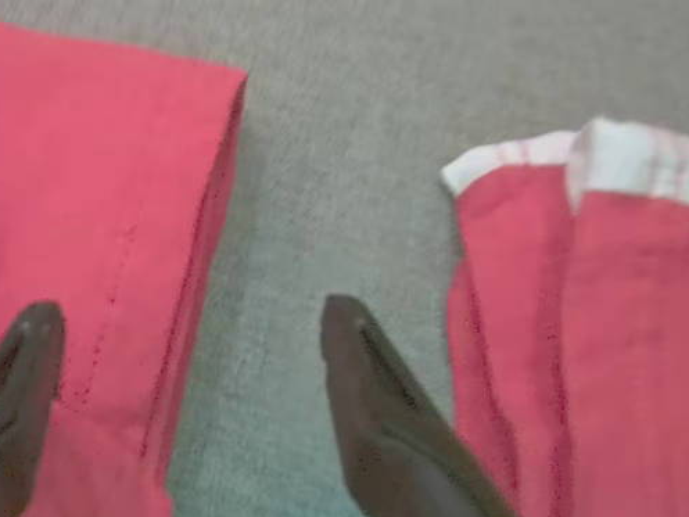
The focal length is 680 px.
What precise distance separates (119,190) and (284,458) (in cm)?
6.3

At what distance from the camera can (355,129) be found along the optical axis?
0.566ft

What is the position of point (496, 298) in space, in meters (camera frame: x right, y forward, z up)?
(0.030, 0.149, -0.008)

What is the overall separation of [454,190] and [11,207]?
0.099 meters

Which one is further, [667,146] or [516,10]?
[516,10]

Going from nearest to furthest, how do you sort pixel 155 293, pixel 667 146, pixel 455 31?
1. pixel 155 293
2. pixel 667 146
3. pixel 455 31

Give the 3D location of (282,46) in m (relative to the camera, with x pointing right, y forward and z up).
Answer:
(-0.016, 0.177, 0.055)

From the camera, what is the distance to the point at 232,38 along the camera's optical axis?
17.5cm

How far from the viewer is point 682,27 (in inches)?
8.69

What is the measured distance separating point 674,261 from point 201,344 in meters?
0.090

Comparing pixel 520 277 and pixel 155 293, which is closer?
pixel 155 293

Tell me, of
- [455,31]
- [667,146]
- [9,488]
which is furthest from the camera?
[455,31]

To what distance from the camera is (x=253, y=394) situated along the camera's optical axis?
0.142 meters

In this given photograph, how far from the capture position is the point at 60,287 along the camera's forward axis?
4.54 inches

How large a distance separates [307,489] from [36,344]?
0.235ft

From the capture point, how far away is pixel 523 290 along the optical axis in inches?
5.85

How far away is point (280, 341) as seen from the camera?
0.484 ft

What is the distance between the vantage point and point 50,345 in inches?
3.51

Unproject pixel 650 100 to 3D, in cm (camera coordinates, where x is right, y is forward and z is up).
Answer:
(7.9, 20.3, 4.2)

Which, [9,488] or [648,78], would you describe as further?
[648,78]

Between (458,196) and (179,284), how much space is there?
0.234 feet

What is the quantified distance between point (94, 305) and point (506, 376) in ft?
0.258

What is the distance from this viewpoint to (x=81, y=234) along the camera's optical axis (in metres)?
0.120
